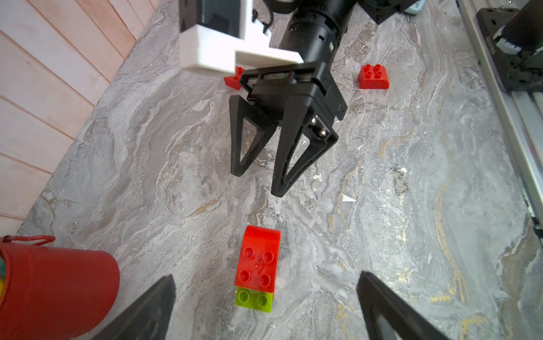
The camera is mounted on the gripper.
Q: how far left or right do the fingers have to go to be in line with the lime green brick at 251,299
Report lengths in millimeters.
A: Should be 12 millimeters left.
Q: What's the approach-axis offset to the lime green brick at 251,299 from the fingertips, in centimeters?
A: Approx. 3.5 centimeters.
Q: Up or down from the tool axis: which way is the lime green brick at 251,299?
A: It's down.
